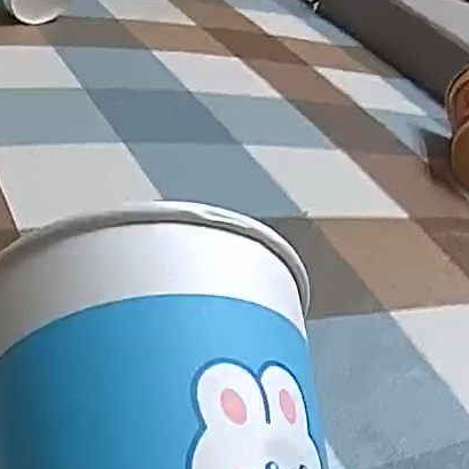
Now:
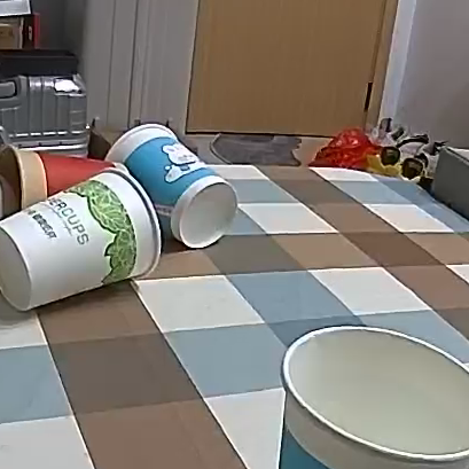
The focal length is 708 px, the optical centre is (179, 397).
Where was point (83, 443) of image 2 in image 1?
out of view
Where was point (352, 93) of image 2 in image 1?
out of view
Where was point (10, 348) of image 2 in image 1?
out of view
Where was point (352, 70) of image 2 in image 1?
out of view
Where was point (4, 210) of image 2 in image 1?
out of view
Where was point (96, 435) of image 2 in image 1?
out of view
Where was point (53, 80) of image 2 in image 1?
out of view
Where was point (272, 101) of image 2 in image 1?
out of view
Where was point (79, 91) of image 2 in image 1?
out of view
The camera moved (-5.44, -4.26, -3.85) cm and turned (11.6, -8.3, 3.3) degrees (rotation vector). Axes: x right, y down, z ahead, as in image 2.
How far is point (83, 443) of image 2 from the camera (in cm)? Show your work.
In image 1: out of view, so can't triangulate
Depth by eye: about 29.9 cm
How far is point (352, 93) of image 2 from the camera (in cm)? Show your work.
In image 1: out of view, so can't triangulate
Depth by eye: about 229.6 cm
